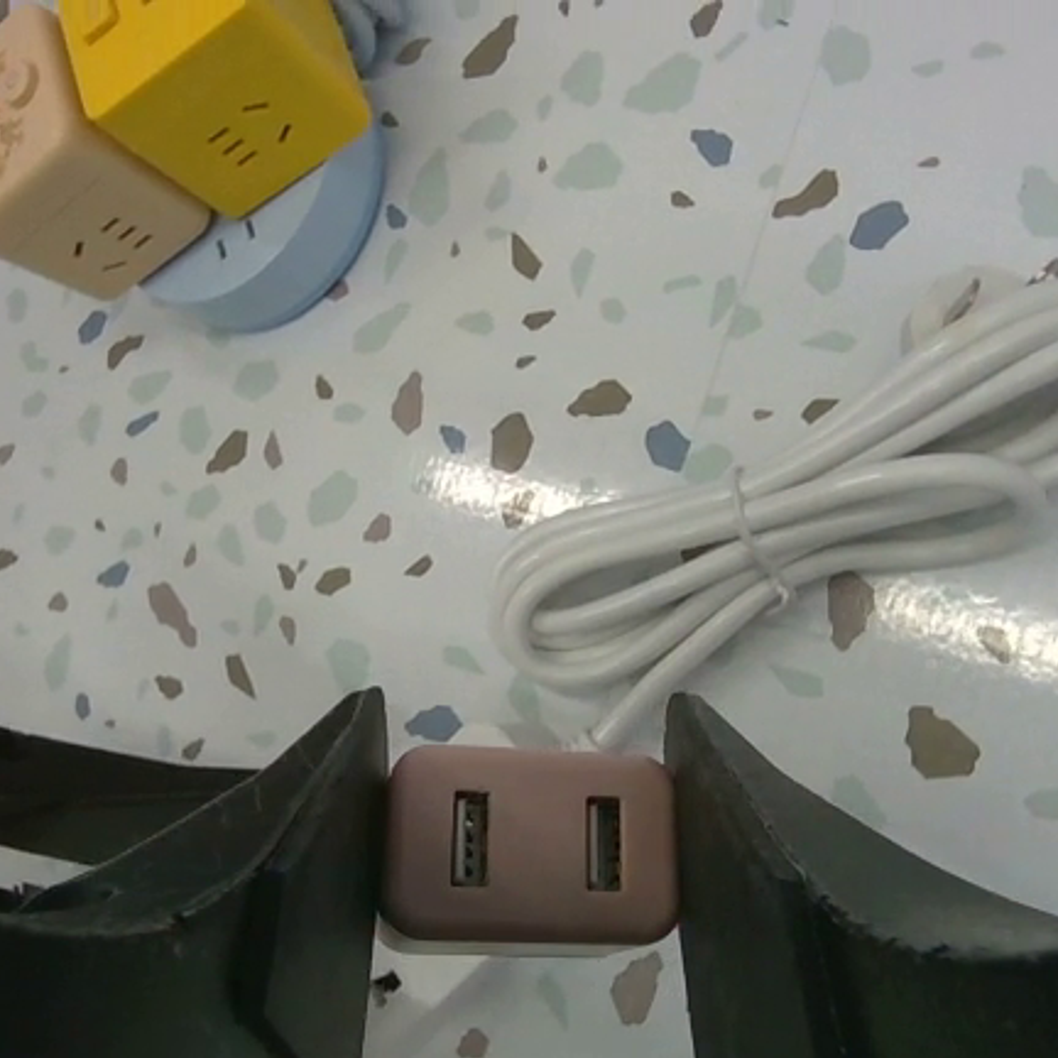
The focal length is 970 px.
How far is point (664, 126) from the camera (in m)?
0.291
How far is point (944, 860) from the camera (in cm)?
23.2
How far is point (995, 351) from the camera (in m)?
0.199
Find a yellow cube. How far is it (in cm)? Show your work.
Location: (233, 96)
Edges: (86, 108), (368, 108)
Apparent size = 368 - 86 = 282 px
Physical size ~ 7.9 cm
Distance from the camera = focal length * physical size / apparent size = 970 * 7.9 / 282 = 27.2 cm
